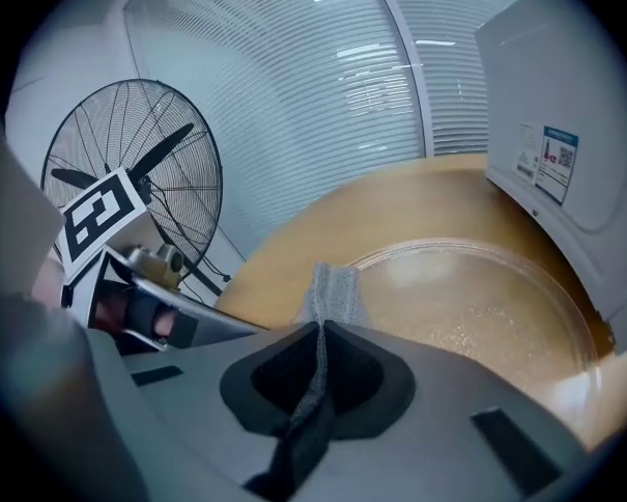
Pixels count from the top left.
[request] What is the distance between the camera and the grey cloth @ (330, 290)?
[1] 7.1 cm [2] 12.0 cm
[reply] [2] 12.0 cm
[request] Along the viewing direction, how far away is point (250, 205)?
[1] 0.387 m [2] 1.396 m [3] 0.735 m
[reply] [3] 0.735 m
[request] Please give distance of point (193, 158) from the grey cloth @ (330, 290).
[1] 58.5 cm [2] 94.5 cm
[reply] [1] 58.5 cm
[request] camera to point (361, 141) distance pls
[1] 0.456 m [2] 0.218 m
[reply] [1] 0.456 m
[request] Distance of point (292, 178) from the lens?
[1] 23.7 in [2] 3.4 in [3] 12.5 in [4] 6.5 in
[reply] [1] 23.7 in
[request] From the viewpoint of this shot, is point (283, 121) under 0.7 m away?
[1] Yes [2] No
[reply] [1] Yes
